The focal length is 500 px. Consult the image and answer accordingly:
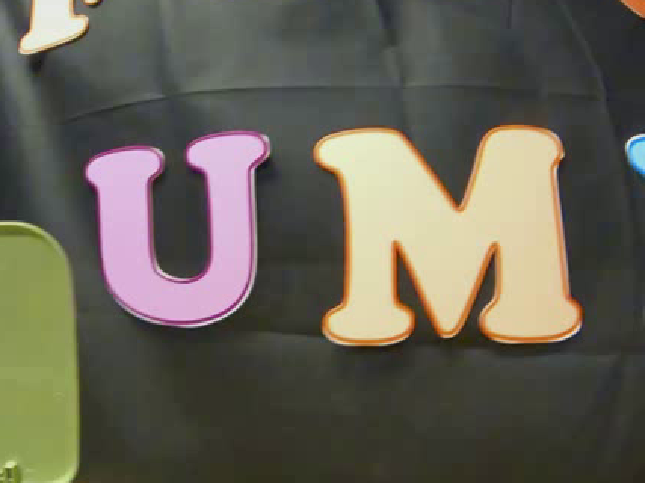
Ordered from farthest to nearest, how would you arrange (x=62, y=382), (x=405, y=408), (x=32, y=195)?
(x=32, y=195) → (x=405, y=408) → (x=62, y=382)

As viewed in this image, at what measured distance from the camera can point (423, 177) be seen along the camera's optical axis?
2.110ft

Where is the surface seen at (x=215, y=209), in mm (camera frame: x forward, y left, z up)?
(684, 148, 51)

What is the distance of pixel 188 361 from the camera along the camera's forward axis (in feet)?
2.218

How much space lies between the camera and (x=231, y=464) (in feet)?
2.127

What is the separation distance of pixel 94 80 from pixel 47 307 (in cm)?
66.6

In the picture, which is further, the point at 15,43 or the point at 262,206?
the point at 15,43

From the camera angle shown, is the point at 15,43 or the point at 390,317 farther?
the point at 15,43

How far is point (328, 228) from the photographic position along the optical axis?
2.166ft

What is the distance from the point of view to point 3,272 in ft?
0.750

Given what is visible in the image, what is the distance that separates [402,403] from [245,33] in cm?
61.5

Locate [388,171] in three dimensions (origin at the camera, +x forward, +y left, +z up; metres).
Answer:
(0.652, -0.094, 0.102)

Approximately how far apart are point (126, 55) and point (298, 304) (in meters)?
0.528

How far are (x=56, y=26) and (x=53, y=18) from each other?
0.027 meters

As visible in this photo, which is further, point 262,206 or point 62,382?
point 262,206

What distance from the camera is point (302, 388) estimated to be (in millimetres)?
644

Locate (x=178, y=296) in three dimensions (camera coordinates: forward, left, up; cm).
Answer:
(68.1, 20.4, -8.8)

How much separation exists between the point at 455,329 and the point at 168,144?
0.492 metres

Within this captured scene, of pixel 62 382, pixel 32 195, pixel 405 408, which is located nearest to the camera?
pixel 62 382

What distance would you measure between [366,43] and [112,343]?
2.128 ft

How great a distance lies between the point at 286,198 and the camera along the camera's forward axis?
67.5 centimetres

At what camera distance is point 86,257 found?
2.377 feet

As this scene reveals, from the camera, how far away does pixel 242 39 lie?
0.712 meters
